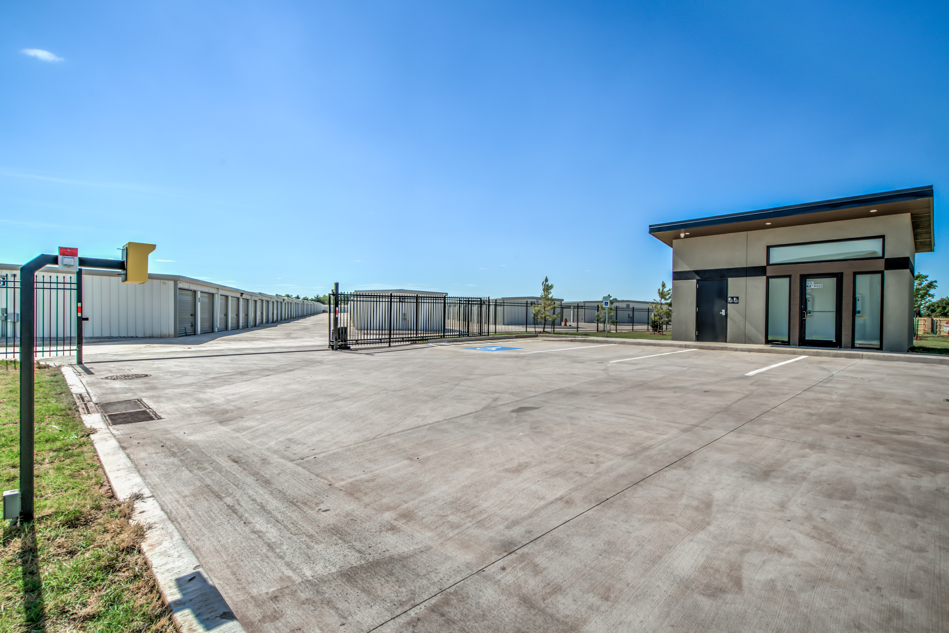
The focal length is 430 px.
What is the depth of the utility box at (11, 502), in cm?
296.1
